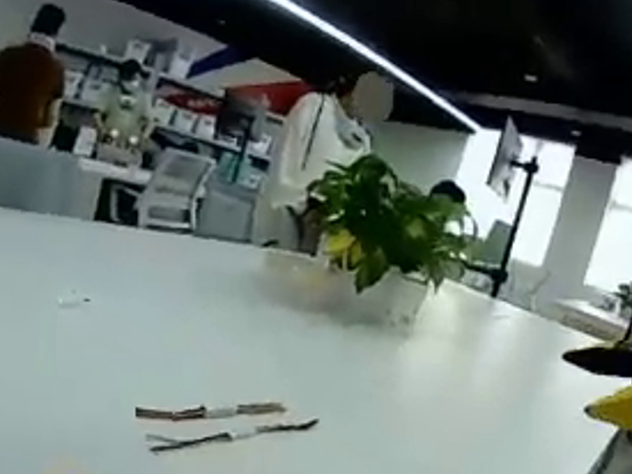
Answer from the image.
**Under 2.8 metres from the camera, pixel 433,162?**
No

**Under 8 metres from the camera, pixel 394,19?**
Yes

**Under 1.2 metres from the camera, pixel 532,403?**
Yes

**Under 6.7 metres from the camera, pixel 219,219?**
Yes

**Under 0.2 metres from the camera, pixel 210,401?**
No

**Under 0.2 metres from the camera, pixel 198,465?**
No

